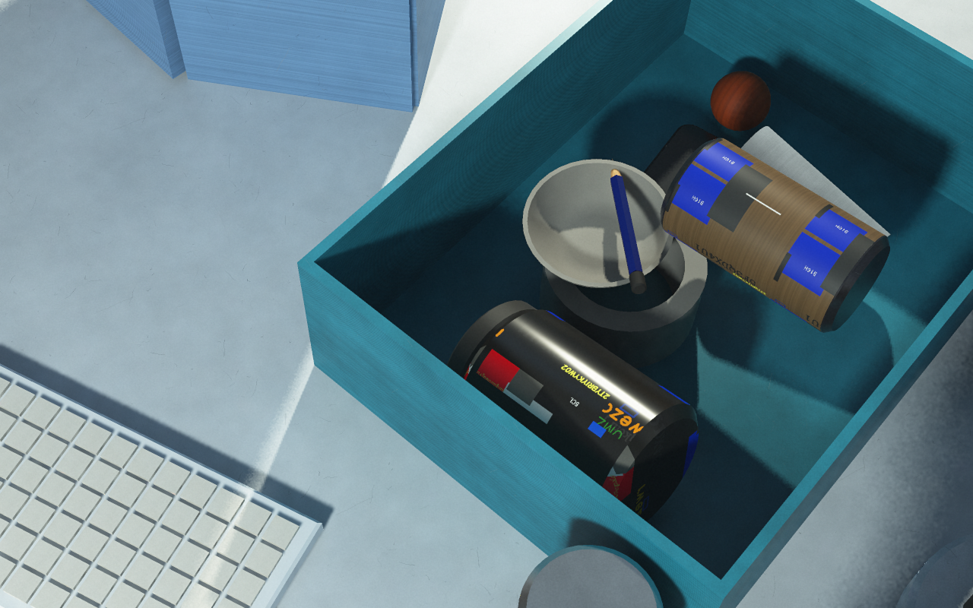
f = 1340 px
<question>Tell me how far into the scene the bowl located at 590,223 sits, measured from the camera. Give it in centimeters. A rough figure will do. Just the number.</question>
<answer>86</answer>
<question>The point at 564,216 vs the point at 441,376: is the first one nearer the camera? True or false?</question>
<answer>False.</answer>
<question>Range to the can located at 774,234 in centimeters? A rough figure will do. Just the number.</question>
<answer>76</answer>
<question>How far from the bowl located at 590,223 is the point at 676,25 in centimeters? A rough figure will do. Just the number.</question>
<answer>22</answer>
